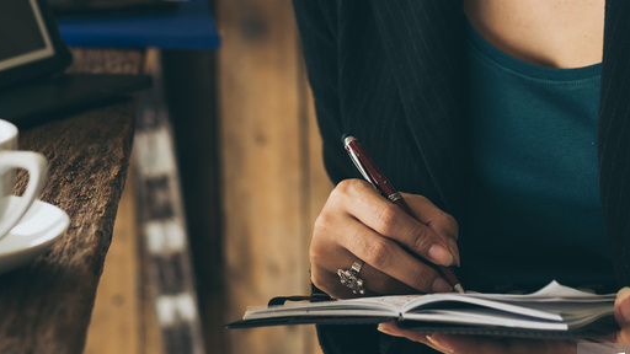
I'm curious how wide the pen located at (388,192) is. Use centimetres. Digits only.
1.0
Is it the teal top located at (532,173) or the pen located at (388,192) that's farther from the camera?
teal top
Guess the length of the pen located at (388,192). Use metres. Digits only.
0.140
